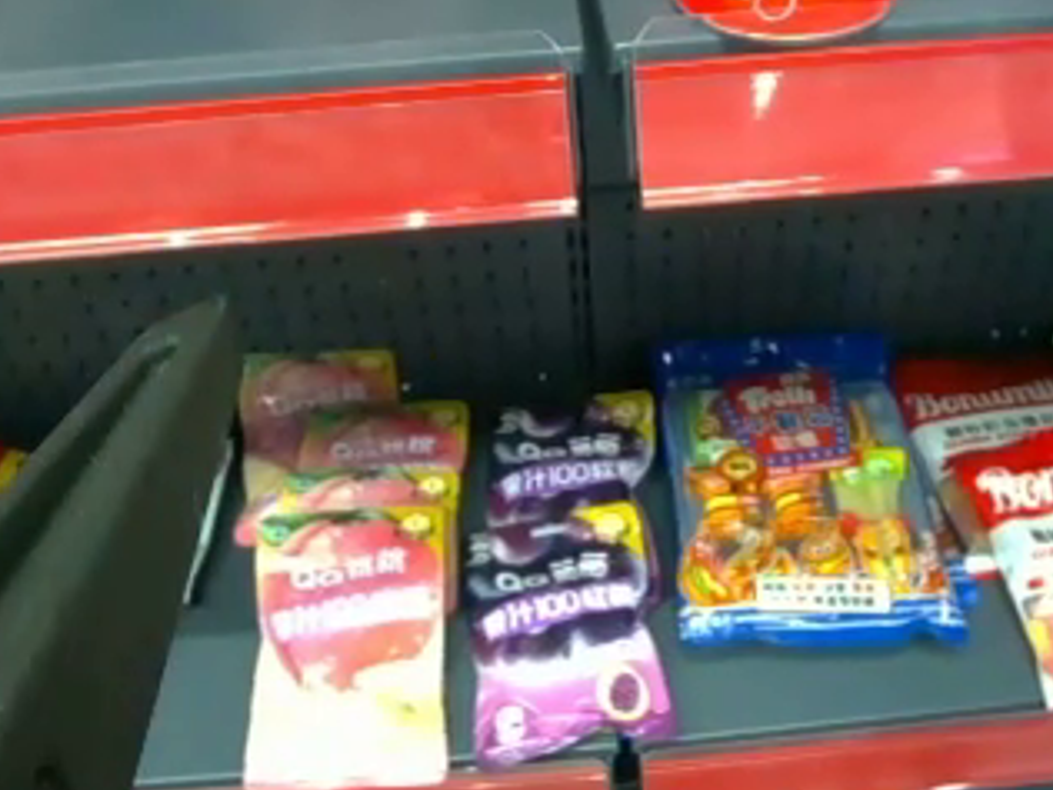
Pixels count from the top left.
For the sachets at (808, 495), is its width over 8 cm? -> yes
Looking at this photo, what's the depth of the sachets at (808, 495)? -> 66.5 cm
